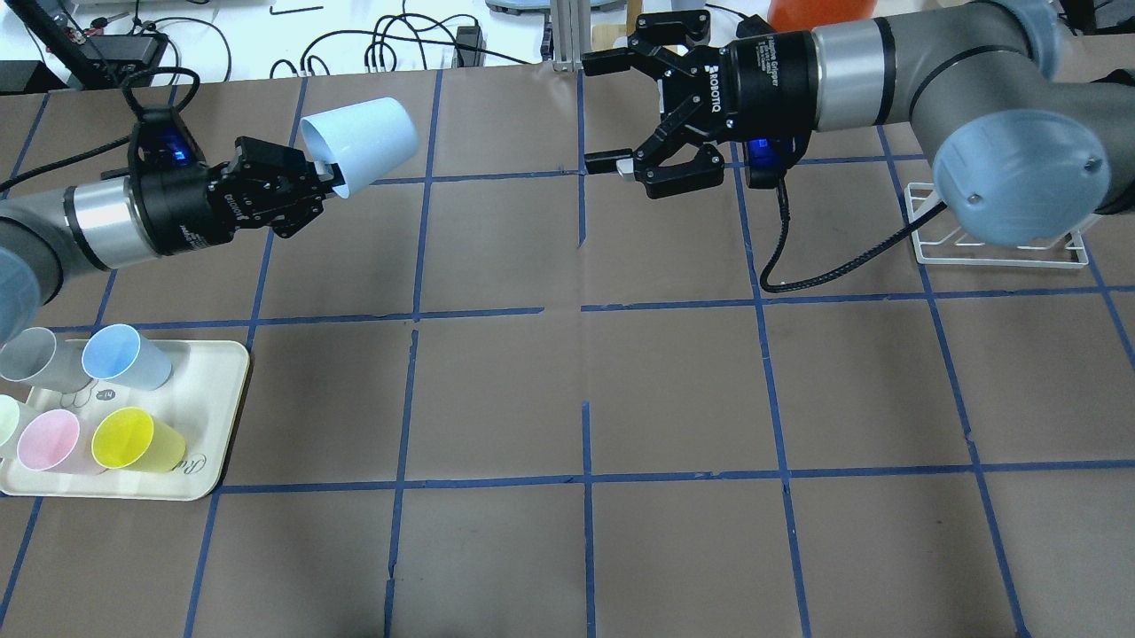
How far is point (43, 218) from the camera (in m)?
0.496
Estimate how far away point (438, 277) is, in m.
0.917
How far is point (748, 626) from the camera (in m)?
0.705
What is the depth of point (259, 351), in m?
0.882
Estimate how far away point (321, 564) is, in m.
0.762
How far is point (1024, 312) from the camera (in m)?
0.844
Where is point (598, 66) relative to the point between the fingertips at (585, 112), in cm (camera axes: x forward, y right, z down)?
1.1, 1.1, -4.2
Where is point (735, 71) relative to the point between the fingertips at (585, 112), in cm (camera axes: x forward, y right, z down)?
-5.8, 10.5, -1.0
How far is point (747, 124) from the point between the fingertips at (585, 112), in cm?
12.7
